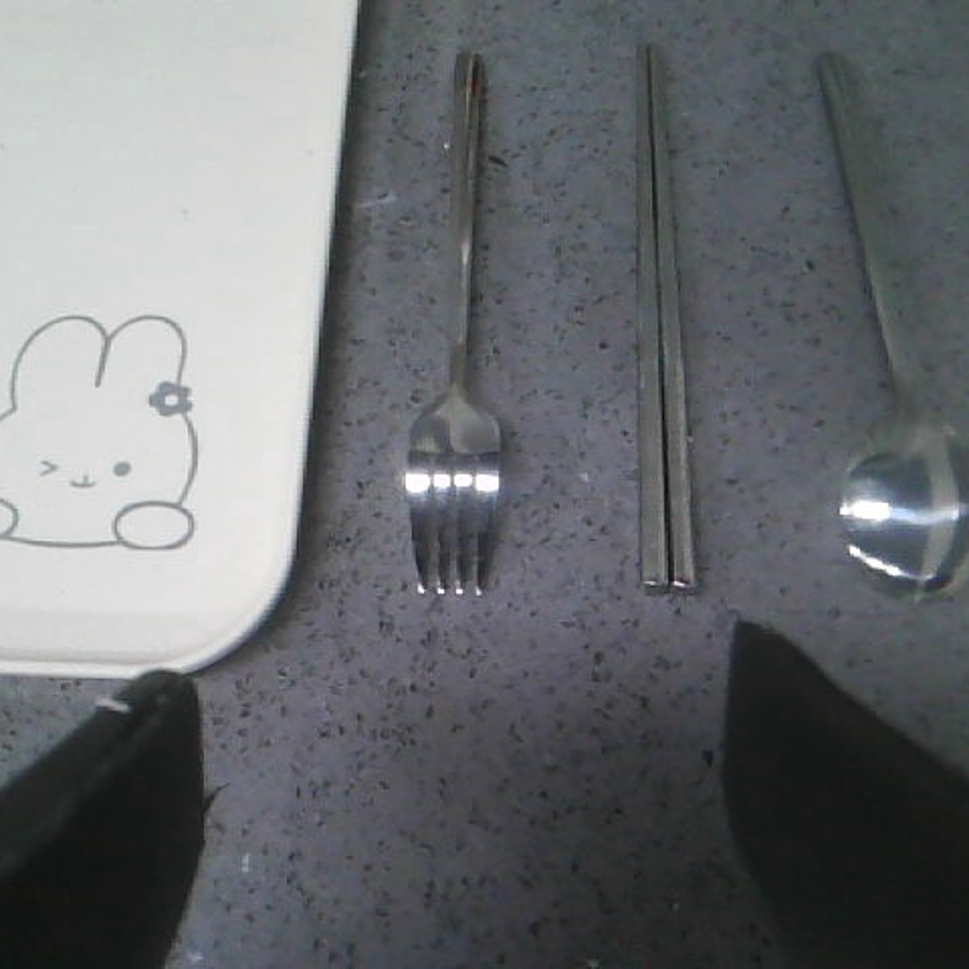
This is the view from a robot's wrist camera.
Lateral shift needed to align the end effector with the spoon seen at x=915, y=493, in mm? right by 117 mm
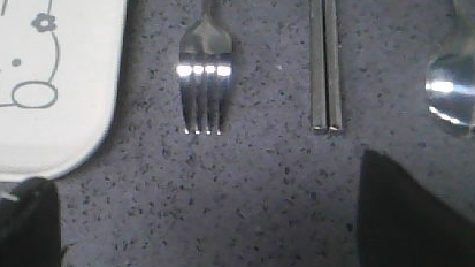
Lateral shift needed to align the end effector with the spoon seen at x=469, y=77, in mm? right by 118 mm
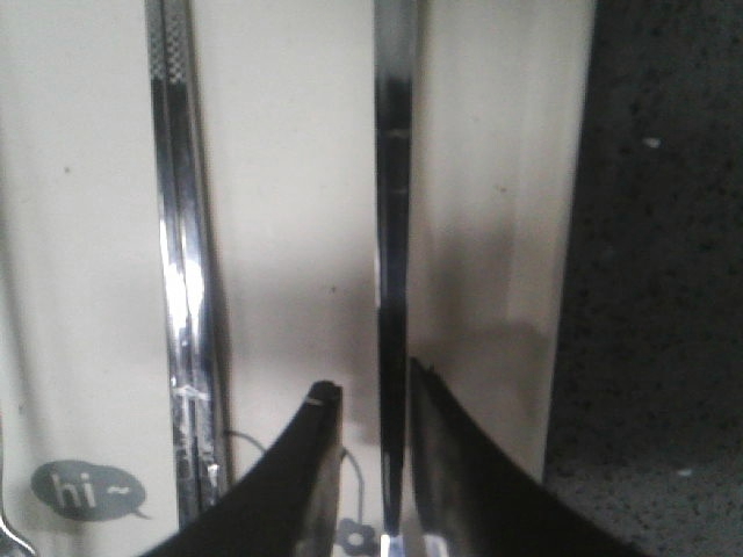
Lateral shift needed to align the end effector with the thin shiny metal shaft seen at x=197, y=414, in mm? left by 46 mm
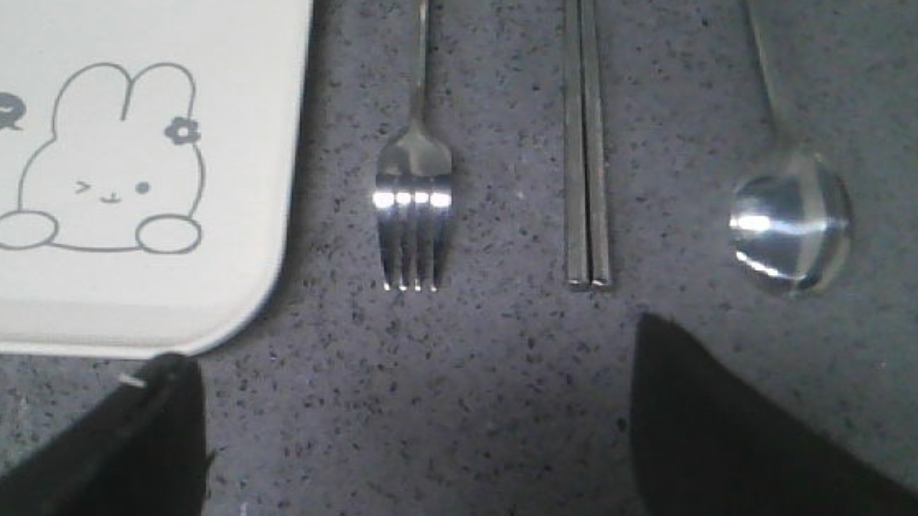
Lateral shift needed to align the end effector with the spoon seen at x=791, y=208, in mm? right by 118 mm
